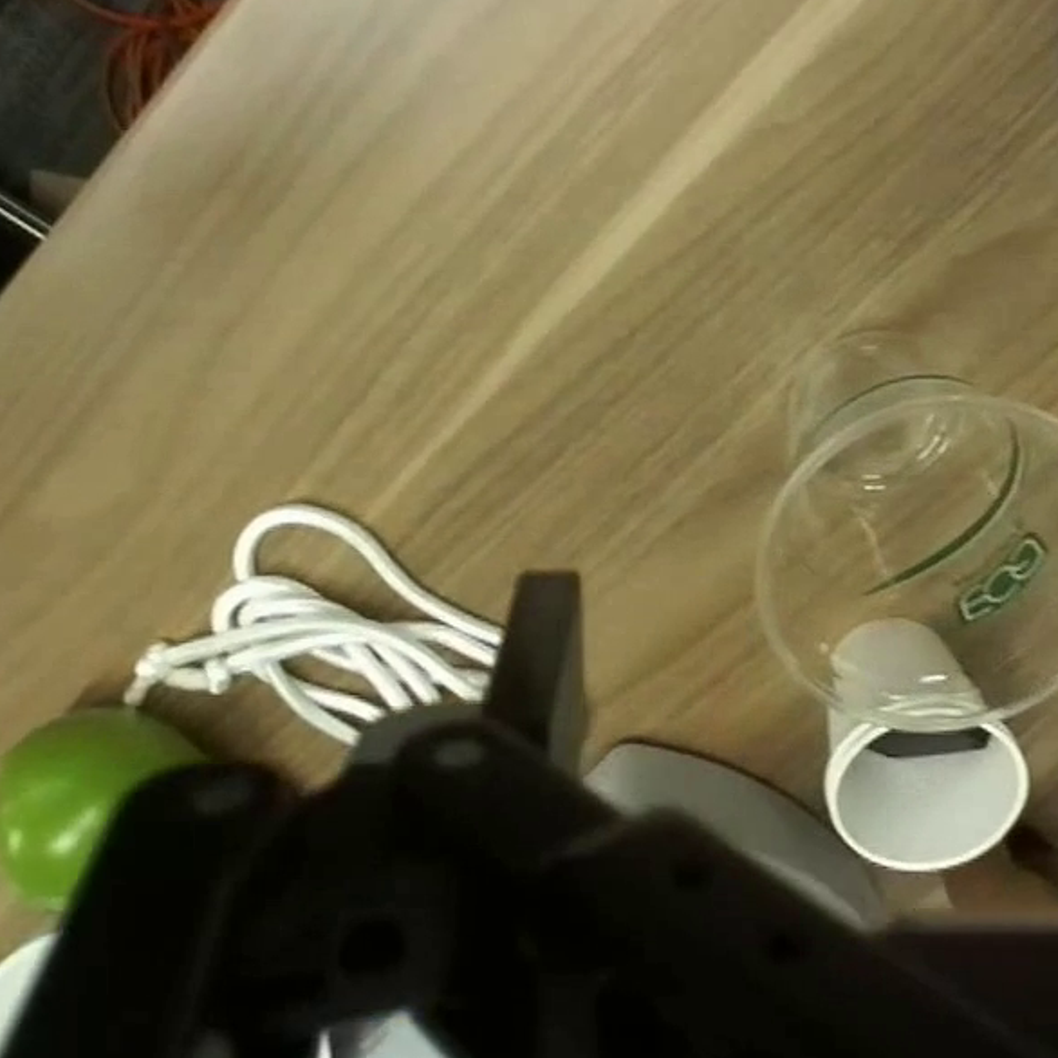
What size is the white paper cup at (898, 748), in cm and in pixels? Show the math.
Physical span ≈ 7.9 cm
Opposite edges: (831, 659), (980, 856)
Apparent span = √((980 − 831)² + (856 − 659)²) = 247 px
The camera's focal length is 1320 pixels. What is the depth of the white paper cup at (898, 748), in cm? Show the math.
Depth = focal length × physical span ÷ apparent span = 1320 × 7.9 ÷ 247 = 42.2 cm
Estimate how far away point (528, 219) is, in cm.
40.0
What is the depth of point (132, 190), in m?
0.394
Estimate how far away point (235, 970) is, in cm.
9.2
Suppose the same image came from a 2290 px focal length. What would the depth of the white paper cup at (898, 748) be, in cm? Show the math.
Depth = focal length × physical span ÷ apparent span = 2290 × 7.9 ÷ 247 = 73.2 cm
